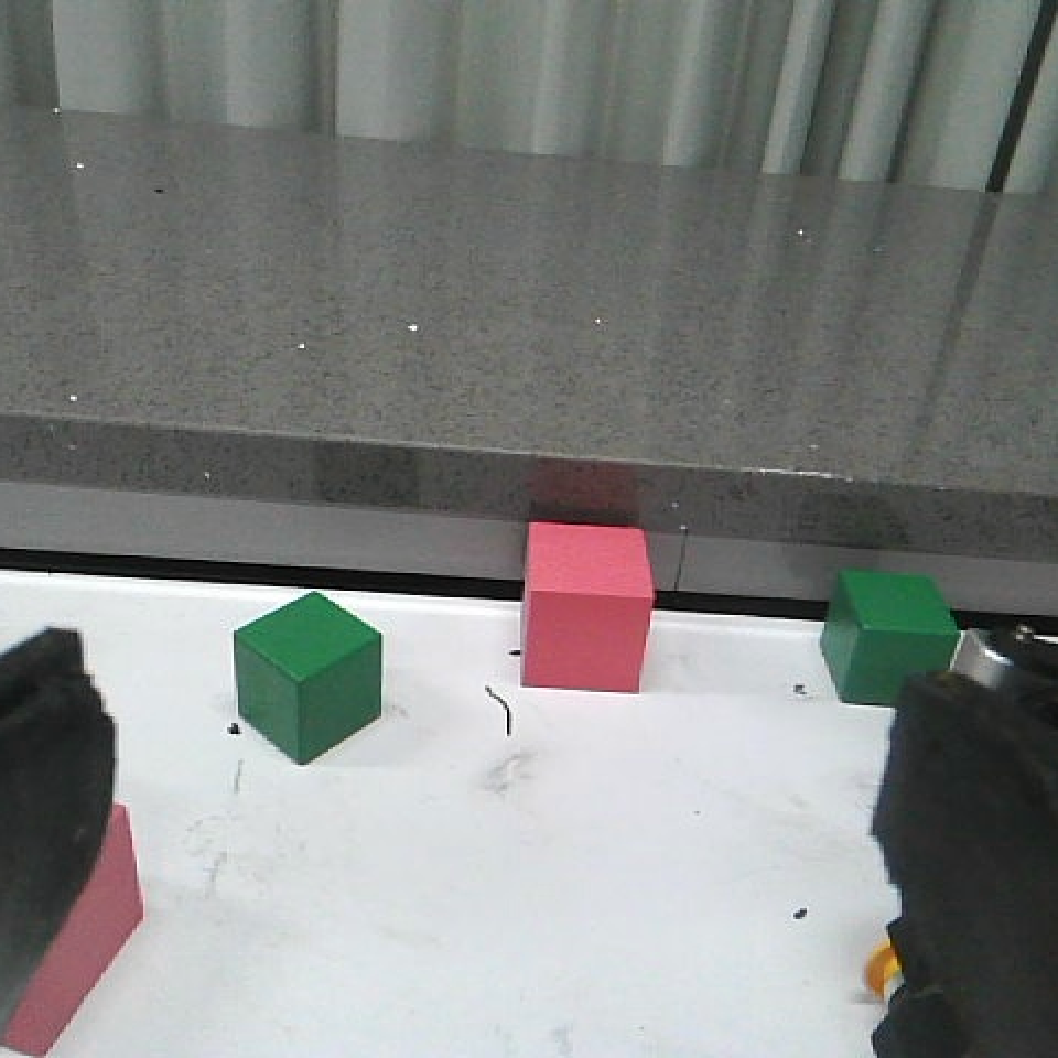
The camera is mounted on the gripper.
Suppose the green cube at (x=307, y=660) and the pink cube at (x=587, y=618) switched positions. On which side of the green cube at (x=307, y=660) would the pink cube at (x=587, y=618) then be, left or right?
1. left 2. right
1
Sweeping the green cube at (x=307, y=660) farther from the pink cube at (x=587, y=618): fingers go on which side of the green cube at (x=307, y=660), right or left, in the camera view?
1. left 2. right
2
